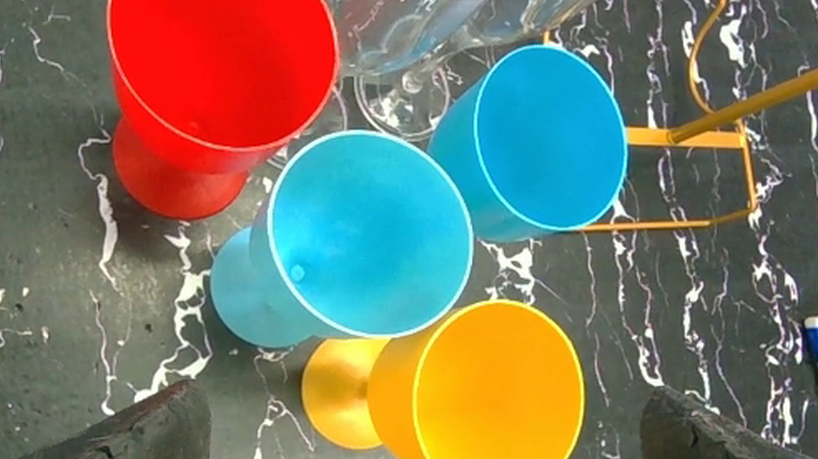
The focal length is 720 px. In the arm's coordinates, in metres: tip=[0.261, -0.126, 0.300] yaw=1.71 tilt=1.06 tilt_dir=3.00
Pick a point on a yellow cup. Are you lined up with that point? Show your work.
Yellow cup: pixel (459, 393)
Spot straight below the gripper: (200, 393)
Error right in the picture ≈ 0.111 m
Error up in the picture ≈ 0.002 m
Picture right, in the arm's axes = (cos(yaw), sin(yaw)) = (cos(1.71), sin(1.71)) = (-0.139, 0.990)
Picture up, in the arm's axes = (-sin(yaw), cos(yaw)) = (-0.990, -0.139)
Move = error right × picture right + error up × picture up = 0.111 × (-0.139, 0.990) + 0.002 × (-0.990, -0.139) = (-0.017, 0.110) m
Goal = tip + move = (0.261, -0.126) + (-0.017, 0.110) = (0.244, -0.016) m
Distance to move = √((-0.017)² + 0.110²) = 0.111 m
Lined up (within 0.02 m)? 0.111 ≥ 0.02, so no
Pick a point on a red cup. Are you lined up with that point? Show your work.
Red cup: pixel (225, 54)
Spot straight below the gripper: (200, 393)
Error right in the picture ≈ -0.012 m, ignoring height (the point only appears right of the landing spot because of the viewpoint)
Error up in the picture ≈ 0.152 m
Picture right, in the arm's axes = (cos(yaw), sin(yaw)) = (cos(1.71), sin(1.71)) = (-0.139, 0.990)
Picture up, in the arm's axes = (-sin(yaw), cos(yaw)) = (-0.990, -0.139)
Move = error right × picture right + error up × picture up = -0.012 × (-0.139, 0.990) + 0.152 × (-0.990, -0.139) = (-0.149, -0.033) m
Goal = tip + move = (0.261, -0.126) + (-0.149, -0.033) = (0.112, -0.159) m
Distance to move = √((-0.149)² + (-0.033)²) = 0.153 m
Lined up (within 0.02 m)? 0.153 ≥ 0.02, so no
